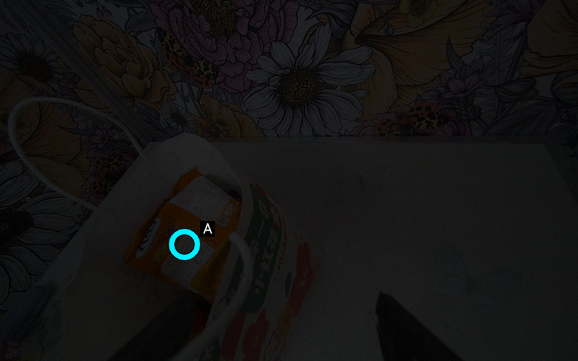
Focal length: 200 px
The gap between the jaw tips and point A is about 7.2 inches.
